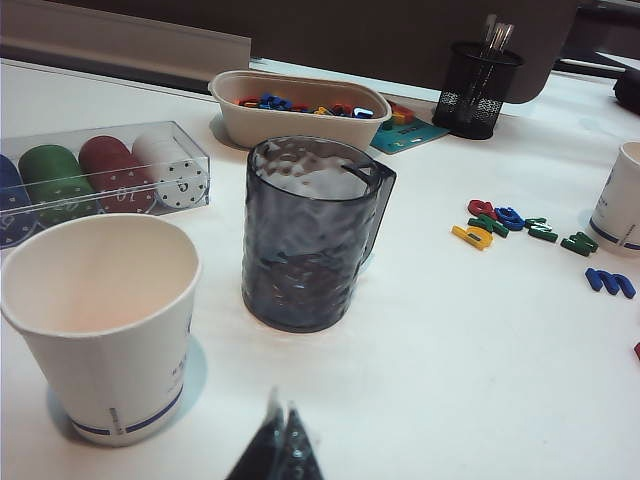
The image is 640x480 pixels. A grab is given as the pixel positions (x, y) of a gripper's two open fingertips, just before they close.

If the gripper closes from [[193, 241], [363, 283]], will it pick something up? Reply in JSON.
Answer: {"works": false, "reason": "slips"}

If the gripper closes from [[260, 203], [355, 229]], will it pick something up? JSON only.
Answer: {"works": false, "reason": "too_narrow"}

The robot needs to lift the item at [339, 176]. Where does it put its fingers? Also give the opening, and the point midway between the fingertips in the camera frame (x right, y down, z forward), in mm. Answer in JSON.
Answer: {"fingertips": [[234, 197], [384, 221]], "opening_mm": 90, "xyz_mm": [-9, -17, 269]}

